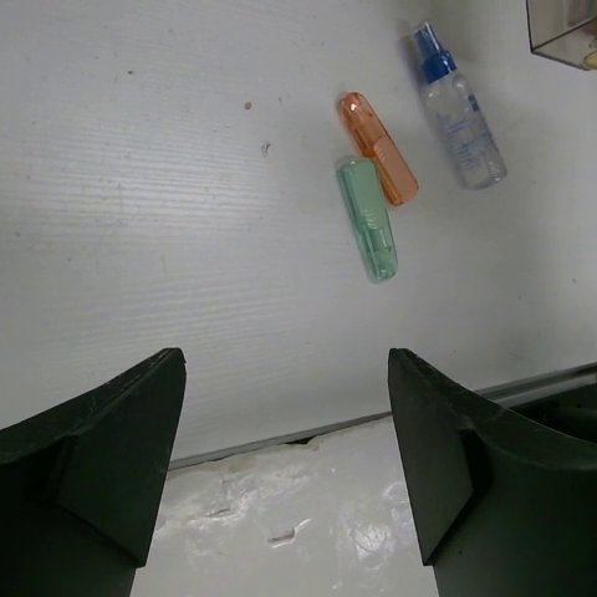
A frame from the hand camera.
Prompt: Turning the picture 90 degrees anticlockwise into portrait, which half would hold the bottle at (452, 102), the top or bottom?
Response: Top

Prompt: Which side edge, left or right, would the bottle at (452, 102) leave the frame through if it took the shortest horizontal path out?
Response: Right

